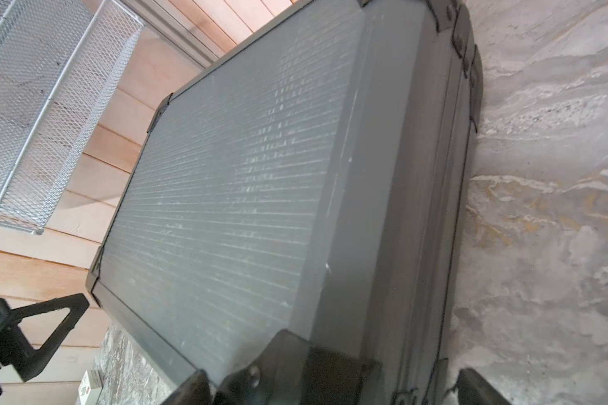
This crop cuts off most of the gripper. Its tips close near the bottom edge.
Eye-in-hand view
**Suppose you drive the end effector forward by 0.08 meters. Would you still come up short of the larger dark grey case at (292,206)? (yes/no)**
No.

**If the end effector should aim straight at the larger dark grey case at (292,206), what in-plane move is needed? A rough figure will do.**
0.02 meters to the left, 0.05 meters up.

